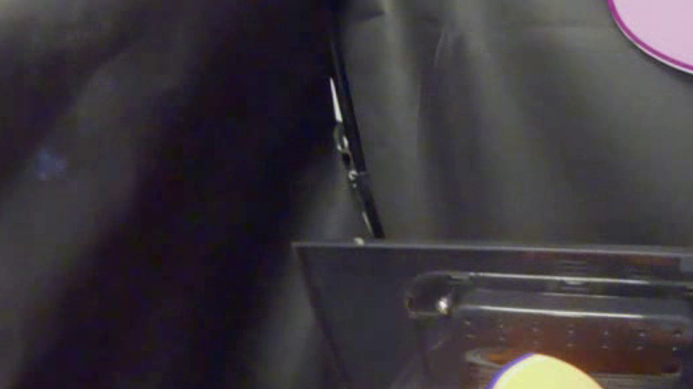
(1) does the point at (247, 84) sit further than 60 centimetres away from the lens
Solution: No
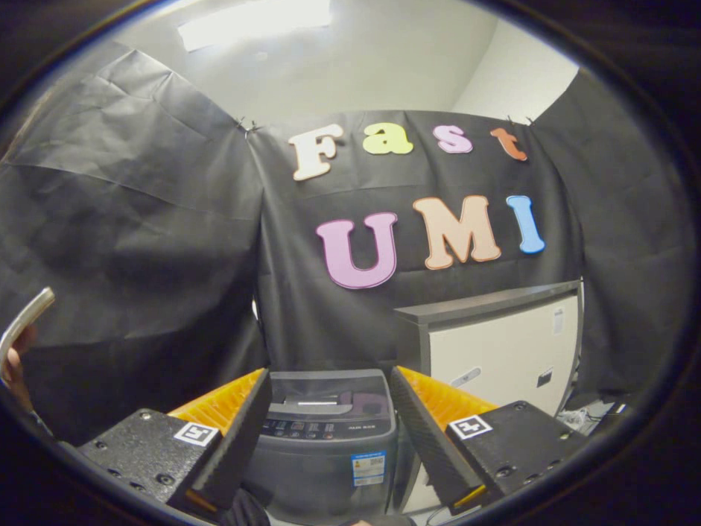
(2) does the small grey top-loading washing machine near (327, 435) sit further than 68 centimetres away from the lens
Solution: No
